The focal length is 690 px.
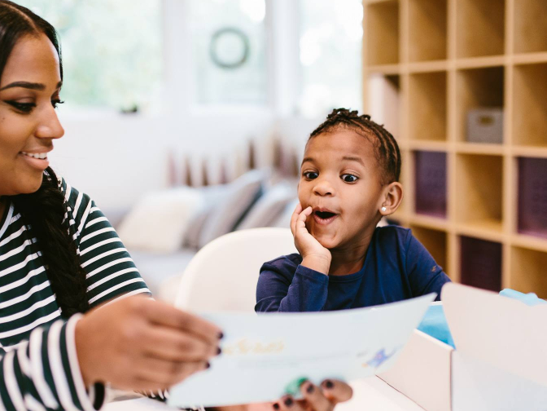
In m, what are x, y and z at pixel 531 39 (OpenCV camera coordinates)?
(0.91, -0.58, 2.45)

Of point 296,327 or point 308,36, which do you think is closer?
point 296,327

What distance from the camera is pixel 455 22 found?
2666 mm

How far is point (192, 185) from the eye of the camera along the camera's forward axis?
4.67m

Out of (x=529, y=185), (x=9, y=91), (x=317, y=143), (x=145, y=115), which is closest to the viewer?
(x=9, y=91)

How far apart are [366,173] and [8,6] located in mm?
657

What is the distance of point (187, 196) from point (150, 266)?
2.04 feet

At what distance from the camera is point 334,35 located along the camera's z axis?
4263 mm

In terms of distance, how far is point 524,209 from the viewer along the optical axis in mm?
2490

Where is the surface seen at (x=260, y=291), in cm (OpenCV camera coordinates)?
(-2, 15, 122)

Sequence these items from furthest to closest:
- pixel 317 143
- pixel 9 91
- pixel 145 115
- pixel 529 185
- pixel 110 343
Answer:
pixel 145 115 > pixel 529 185 > pixel 317 143 > pixel 9 91 > pixel 110 343

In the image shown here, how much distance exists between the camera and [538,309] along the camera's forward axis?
0.72 meters

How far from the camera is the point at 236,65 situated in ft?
15.8

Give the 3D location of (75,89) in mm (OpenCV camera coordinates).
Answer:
(-1284, -751, 4427)

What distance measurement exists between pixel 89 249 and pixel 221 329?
55 centimetres

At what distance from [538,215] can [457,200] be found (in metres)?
0.37

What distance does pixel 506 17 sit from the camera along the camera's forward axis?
242 cm

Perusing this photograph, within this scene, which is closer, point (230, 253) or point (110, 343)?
point (110, 343)

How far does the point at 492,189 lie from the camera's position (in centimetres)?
283

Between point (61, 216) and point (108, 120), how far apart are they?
345 cm

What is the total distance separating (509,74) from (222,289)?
59.5 inches

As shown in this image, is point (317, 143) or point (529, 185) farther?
point (529, 185)

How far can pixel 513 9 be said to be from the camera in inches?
94.4
